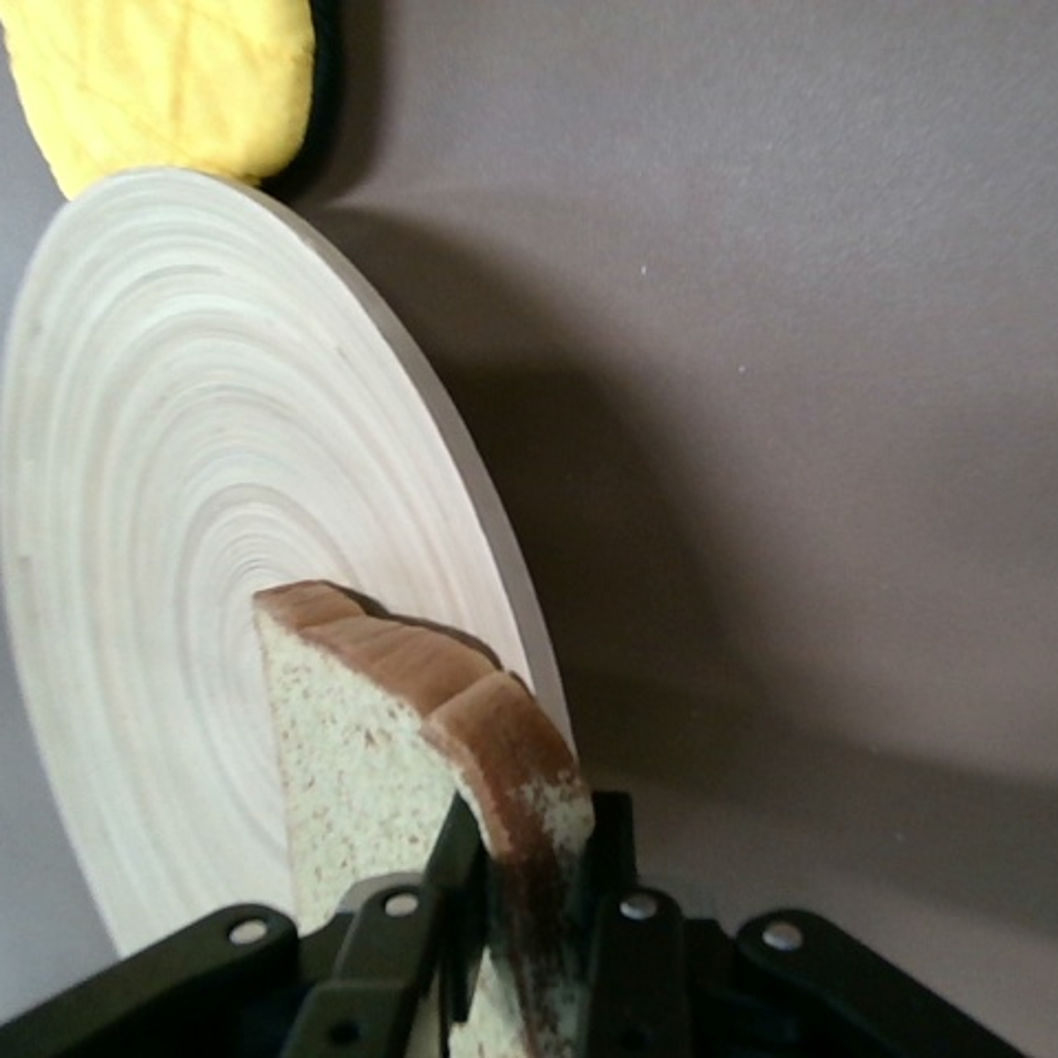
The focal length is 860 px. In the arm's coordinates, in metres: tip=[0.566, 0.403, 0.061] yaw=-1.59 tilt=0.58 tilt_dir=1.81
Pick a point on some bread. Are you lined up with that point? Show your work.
Bread: at (400, 715)
Where the gripper would land: (683, 720)
Gap right in the picture ≈ -0.031 m
Gap up in the picture ≈ 0.021 m
Picture right, in the arm's axes = (cos(yaw), sin(yaw)) = (cos(-1.59), sin(-1.59)) = (-0.019, -1.000)
Picture up, in the arm's axes = (-sin(yaw), cos(yaw)) = (1.000, -0.019)
Move = gap right × picture right + gap up × picture up = -0.031 × (-0.019, -1.000) + 0.021 × (1.000, -0.019) = (0.022, 0.031) m
New position = tip + move = (0.566, 0.403) + (0.022, 0.031) = (0.588, 0.434) m
Distance to move = √(0.022² + 0.031²) = 0.038 m
Lined up (within 0.02 m)? 0.038 ≥ 0.02, so no
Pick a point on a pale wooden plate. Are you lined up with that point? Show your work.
Pale wooden plate: at (228, 428)
Where the gripper would land: (683, 720)
Gap right in the picture ≈ -0.133 m
Gap up in the picture ≈ 0.067 m
Picture right, in the arm's axes = (cos(yaw), sin(yaw)) = (cos(-1.59), sin(-1.59)) = (-0.019, -1.000)
Picture up, in the arm's axes = (-sin(yaw), cos(yaw)) = (1.000, -0.019)
Move = gap right × picture right + gap up × picture up = -0.133 × (-0.019, -1.000) + 0.067 × (1.000, -0.019) = (0.070, 0.132) m
New position = tip + move = (0.566, 0.403) + (0.070, 0.132) = (0.636, 0.535) m
Distance to move = √(0.070² + 0.132²) = 0.149 m
Lined up (within 0.02 m)? 0.149 ≥ 0.02, so no
